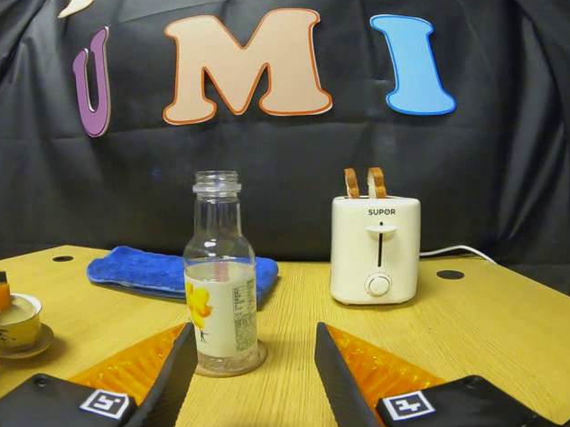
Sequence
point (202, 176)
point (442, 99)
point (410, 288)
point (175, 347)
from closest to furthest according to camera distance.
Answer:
point (175, 347)
point (202, 176)
point (410, 288)
point (442, 99)

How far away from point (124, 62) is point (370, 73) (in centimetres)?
62.0

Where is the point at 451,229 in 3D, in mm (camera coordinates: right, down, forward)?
(366, 43, 560)

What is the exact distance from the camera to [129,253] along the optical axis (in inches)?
21.44

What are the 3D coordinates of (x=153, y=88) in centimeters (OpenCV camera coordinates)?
(-31.5, -34.5, 58.5)

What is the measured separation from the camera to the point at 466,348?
0.23 m

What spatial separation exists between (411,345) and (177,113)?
2.149 feet

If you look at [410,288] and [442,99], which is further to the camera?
[442,99]

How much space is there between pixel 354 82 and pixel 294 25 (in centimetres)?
21.0

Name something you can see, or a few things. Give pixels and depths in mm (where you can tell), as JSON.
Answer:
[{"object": "folded blue towel", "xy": [177, 269]}, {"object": "teacup", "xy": [11, 330]}, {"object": "white toaster", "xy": [377, 251], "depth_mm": 353}, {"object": "water bottle", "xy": [223, 277]}, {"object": "wooden table", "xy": [479, 333], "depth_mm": 249}]

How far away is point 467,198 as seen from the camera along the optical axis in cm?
54.0

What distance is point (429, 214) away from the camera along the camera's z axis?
1.840ft

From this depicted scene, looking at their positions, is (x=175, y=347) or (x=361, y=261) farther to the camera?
(x=361, y=261)

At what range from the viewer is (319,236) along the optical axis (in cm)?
61.0

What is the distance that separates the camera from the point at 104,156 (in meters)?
0.63

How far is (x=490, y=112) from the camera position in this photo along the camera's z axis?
1.612 ft

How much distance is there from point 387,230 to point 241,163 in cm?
36.5

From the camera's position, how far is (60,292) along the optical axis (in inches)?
14.25
